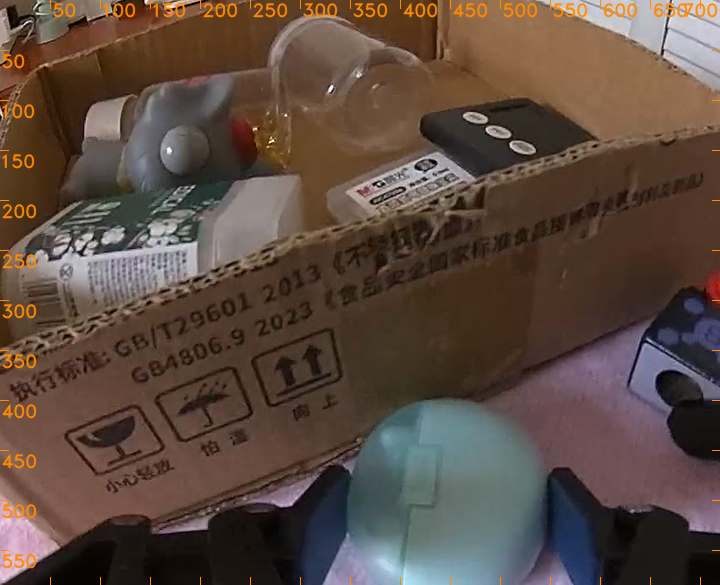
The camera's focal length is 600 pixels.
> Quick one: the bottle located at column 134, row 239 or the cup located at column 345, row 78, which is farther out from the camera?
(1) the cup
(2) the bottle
1
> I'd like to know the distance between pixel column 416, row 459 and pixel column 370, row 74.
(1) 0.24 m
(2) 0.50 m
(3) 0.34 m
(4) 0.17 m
4
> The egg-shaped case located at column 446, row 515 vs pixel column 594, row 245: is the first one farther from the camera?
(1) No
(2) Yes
1
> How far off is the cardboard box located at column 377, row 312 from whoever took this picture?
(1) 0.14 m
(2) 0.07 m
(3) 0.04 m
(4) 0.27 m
1
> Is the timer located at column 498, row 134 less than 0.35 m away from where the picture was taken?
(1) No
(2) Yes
2
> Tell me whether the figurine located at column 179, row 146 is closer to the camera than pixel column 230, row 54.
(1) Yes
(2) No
1
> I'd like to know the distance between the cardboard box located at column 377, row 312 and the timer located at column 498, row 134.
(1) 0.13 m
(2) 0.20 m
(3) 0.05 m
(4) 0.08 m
1
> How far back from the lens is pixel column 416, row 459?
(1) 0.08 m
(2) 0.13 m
2
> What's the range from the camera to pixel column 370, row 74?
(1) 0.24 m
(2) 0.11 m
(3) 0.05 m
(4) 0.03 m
1
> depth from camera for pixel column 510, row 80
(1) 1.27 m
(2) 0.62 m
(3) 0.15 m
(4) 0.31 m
4
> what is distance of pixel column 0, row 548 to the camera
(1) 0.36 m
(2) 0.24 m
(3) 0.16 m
3
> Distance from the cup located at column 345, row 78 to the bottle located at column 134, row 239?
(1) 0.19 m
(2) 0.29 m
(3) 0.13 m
3
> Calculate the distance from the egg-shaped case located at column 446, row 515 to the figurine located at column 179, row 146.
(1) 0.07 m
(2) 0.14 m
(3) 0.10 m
2
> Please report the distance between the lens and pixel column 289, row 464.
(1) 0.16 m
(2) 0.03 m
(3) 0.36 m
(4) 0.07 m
1
